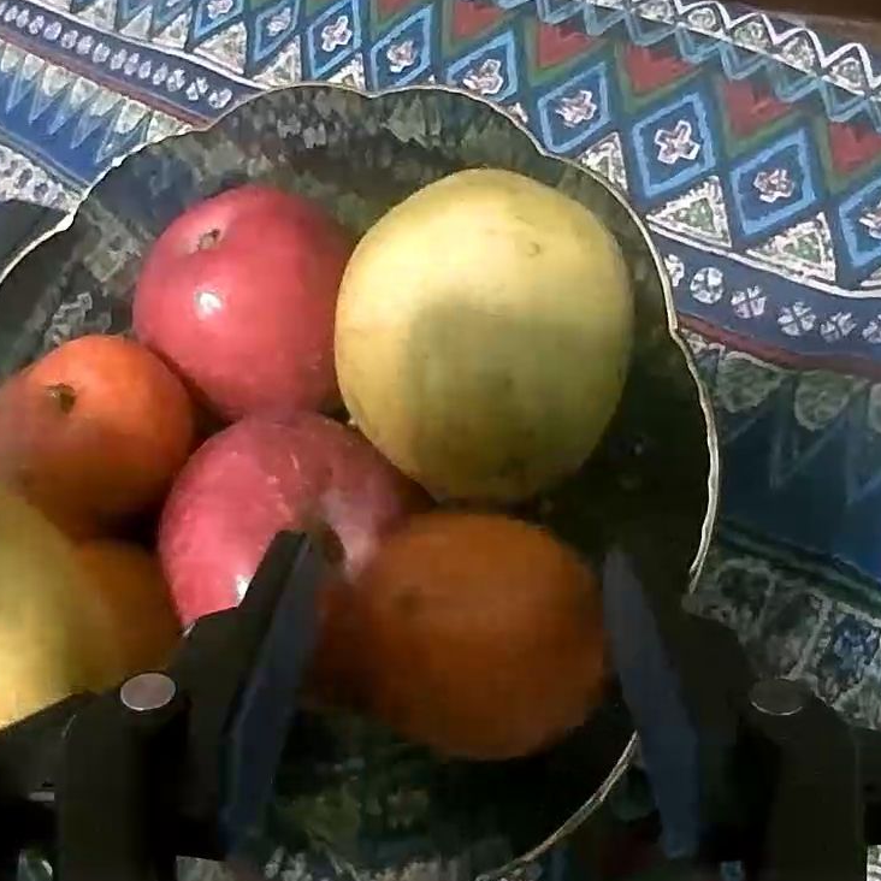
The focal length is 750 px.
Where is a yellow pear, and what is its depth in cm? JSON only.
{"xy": [484, 320], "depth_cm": 14.3}
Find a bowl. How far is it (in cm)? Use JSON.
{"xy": [377, 835], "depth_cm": 17.0}
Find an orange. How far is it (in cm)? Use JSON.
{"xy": [471, 640], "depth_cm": 12.2}
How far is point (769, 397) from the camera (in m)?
0.18
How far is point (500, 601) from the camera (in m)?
0.12
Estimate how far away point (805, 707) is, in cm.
7.1
